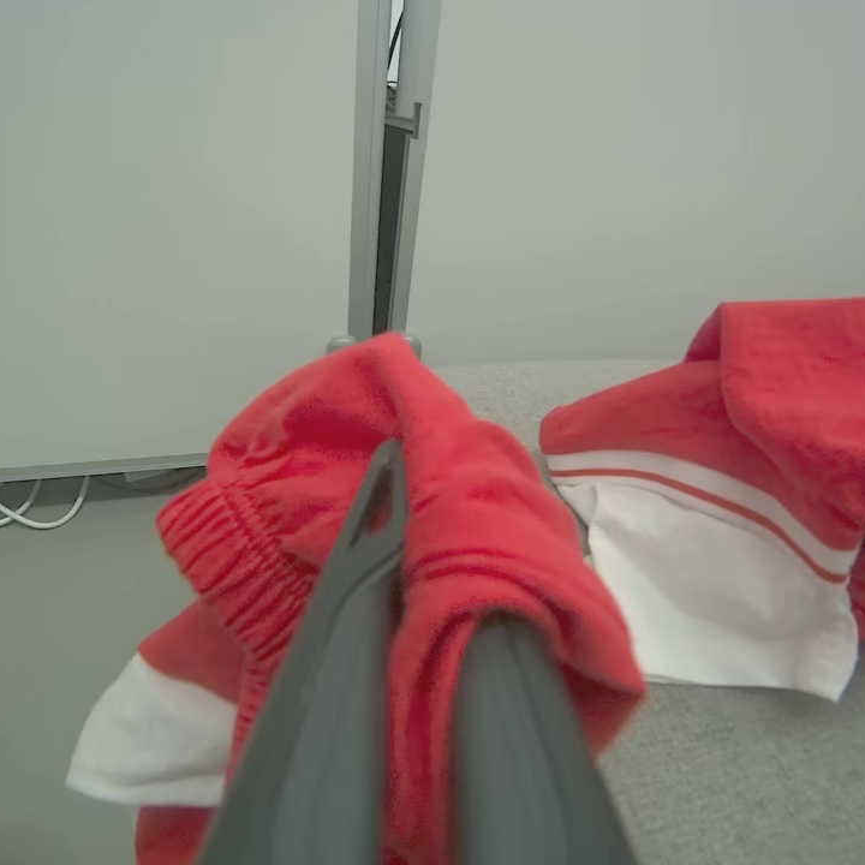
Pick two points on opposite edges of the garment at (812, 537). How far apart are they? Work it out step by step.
Actual size ≈ 13.2 cm
Endpoints: (801, 689), (830, 300)
Size in the image = √((830 - 801)² + (689 - 300)²) = 390 px
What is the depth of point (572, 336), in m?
0.802
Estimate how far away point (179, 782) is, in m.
0.130
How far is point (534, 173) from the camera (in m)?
0.661
